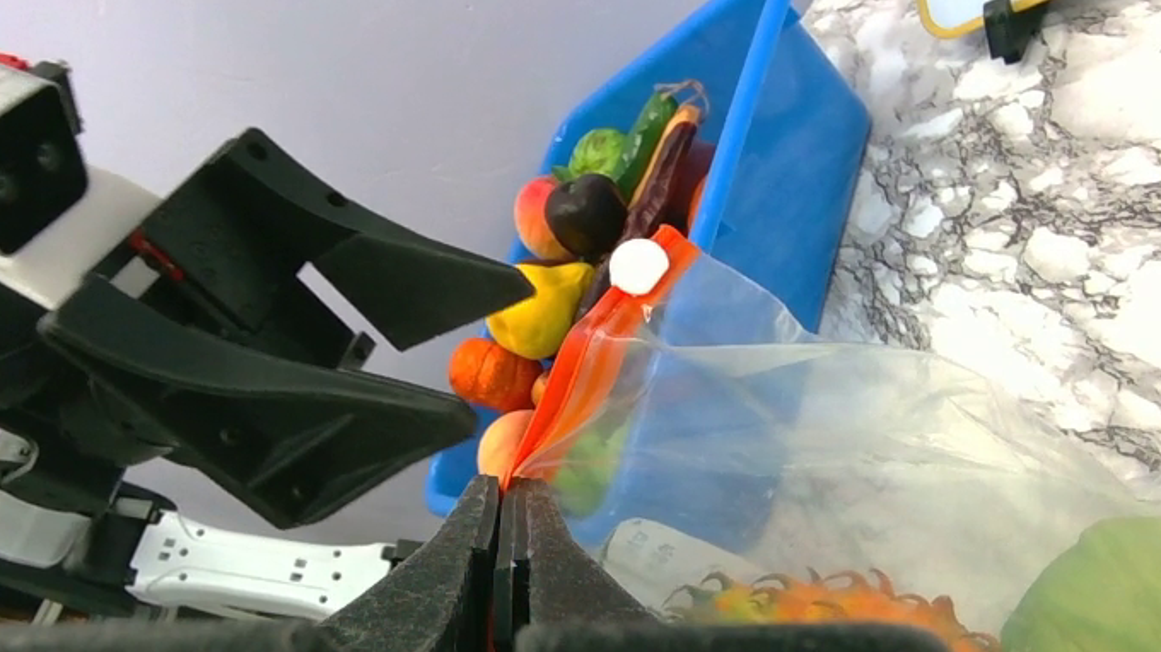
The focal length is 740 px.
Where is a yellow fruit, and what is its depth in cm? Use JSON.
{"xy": [530, 325], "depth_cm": 53.9}
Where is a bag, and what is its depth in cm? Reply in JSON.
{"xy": [956, 507], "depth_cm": 34.5}
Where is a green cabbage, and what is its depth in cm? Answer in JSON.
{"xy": [1132, 627], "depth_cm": 26.2}
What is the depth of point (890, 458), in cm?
36.5
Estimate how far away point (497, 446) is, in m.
0.560
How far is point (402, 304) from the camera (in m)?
0.282
